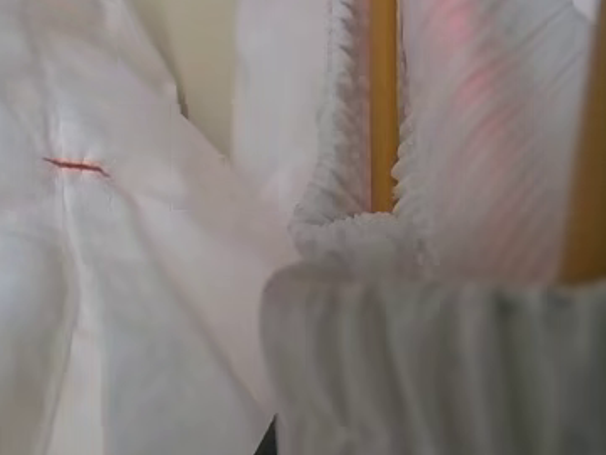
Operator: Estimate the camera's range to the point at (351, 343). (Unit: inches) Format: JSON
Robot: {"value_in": 2.8}
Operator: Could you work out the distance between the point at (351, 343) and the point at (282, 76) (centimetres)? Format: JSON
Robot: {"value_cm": 13.4}
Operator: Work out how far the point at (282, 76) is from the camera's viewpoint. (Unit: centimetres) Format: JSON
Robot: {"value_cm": 19.3}
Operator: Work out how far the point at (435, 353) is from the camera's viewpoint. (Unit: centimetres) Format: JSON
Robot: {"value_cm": 7.3}
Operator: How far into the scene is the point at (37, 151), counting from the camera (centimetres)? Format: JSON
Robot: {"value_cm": 18.9}
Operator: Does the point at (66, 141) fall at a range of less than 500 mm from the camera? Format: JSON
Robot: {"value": true}
